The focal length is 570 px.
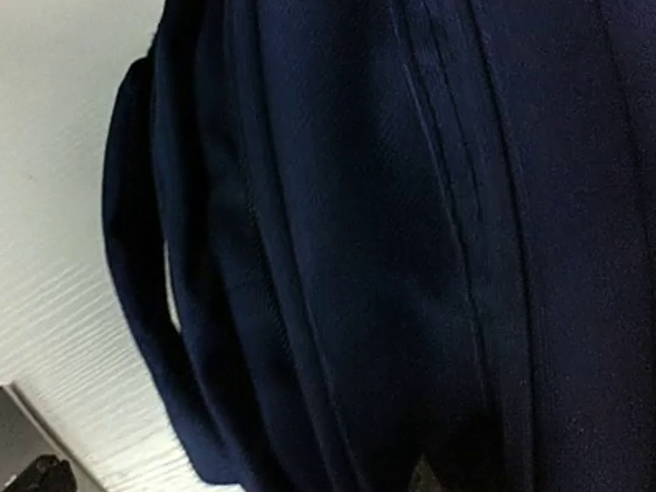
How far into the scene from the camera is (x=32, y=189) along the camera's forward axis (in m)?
0.25

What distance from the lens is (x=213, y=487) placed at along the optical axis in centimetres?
22.8

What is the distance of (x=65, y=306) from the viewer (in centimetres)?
24.3

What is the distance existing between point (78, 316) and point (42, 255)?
0.117ft

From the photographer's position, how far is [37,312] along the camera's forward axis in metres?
0.24

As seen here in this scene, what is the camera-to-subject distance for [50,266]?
24.5 cm

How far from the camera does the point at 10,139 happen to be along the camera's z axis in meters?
0.26

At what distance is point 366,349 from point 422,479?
0.082 feet

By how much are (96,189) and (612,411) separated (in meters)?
0.23

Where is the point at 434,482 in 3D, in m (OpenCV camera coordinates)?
(0.019, 0.040, 0.091)

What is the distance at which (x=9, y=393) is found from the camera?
0.24m

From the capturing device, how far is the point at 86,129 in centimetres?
25.2

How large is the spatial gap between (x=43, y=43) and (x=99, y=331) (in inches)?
6.09

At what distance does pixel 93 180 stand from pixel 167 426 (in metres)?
0.12

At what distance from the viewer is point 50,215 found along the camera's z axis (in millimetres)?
248

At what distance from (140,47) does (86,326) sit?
0.14 m

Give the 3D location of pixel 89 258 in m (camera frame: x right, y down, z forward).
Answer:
(-0.108, 0.007, 0.244)

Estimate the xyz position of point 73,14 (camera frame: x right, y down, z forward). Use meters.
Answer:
(-0.133, -0.122, 0.261)
